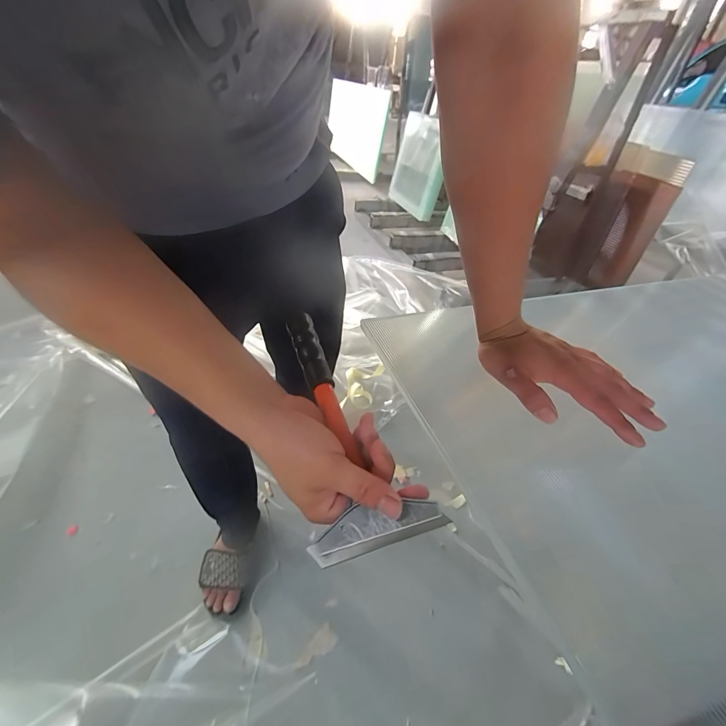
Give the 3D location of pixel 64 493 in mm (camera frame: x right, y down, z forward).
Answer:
(-795, 346, 914)

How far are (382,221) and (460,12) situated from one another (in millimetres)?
2337

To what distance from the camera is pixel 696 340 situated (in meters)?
0.701

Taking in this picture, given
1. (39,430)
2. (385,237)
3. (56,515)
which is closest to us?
(56,515)

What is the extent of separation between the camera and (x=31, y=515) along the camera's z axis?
0.864 m

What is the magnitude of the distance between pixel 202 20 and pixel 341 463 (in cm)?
25.6

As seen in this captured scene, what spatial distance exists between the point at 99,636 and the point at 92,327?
2.780ft

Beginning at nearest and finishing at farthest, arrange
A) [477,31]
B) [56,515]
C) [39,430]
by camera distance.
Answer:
1. [477,31]
2. [56,515]
3. [39,430]

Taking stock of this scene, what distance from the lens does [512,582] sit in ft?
2.827

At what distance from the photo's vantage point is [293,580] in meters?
0.834

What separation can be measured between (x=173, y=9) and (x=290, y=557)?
0.970m

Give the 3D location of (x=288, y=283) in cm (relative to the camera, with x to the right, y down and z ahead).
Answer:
(-13.1, -13.9, 60.0)

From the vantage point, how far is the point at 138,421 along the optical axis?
3.660ft

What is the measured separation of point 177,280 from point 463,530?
3.128 feet

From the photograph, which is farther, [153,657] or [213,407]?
[153,657]

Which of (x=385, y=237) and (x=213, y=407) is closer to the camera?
(x=213, y=407)

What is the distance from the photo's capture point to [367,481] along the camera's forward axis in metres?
0.252

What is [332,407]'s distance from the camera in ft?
1.051

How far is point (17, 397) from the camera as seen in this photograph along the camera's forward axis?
104.5 cm

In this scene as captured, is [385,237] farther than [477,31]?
Yes

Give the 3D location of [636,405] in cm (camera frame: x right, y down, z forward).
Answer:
(26.7, 4.2, 34.1)

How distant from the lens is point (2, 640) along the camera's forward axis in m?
0.687

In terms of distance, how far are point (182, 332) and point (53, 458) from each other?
1058 millimetres
